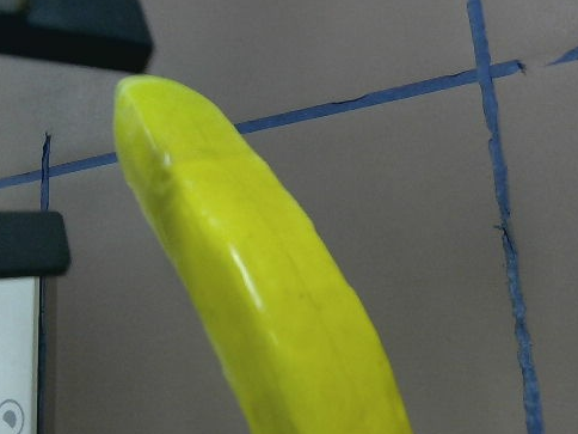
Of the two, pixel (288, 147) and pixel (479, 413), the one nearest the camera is pixel (479, 413).
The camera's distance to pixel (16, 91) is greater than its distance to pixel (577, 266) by 22 centimeters.
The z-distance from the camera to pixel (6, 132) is 56 centimeters.
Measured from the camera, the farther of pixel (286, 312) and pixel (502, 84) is pixel (502, 84).
